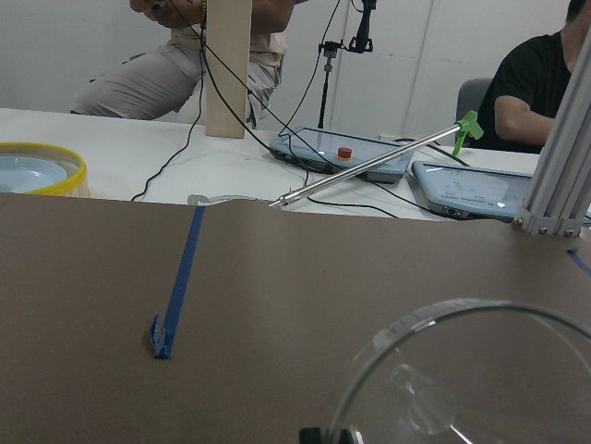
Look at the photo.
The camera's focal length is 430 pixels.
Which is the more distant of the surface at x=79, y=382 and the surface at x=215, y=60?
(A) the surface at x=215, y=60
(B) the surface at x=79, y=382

(A)

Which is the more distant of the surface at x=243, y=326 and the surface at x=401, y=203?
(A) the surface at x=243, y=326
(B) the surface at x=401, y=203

(B)

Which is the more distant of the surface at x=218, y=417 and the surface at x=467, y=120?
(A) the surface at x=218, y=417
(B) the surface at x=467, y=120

(B)

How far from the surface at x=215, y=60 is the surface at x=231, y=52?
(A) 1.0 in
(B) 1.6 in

(B)

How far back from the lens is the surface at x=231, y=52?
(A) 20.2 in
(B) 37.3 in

(B)

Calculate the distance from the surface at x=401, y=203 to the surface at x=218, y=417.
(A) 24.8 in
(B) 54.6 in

(A)

